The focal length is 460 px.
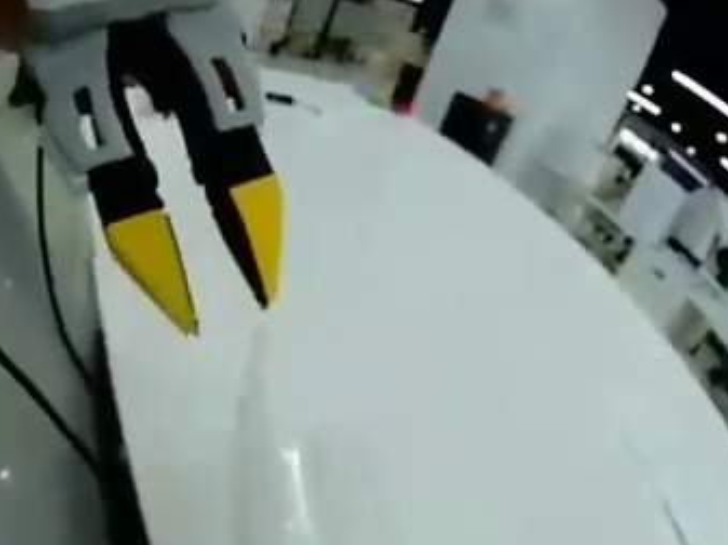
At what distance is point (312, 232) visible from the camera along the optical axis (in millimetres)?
651

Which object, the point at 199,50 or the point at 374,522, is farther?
the point at 374,522

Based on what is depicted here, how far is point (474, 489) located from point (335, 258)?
35.3 cm

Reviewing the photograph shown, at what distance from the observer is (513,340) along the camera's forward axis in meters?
0.590

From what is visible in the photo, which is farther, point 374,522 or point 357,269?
point 357,269

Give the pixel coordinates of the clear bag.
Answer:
[253,470]

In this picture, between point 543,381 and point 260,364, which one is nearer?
point 260,364

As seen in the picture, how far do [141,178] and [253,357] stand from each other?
264 mm

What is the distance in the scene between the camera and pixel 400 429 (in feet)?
1.222

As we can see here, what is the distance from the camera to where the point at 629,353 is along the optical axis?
2.466ft

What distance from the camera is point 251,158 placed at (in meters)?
0.159

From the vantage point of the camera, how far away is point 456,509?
0.317 m

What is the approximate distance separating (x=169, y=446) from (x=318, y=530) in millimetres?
119

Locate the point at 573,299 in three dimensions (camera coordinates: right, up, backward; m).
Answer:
(0.422, -0.031, -0.848)

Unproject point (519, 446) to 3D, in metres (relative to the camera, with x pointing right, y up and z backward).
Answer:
(0.160, -0.160, -0.409)

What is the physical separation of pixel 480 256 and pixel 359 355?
455 millimetres

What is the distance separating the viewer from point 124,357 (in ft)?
1.080

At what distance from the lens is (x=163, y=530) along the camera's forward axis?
219 millimetres
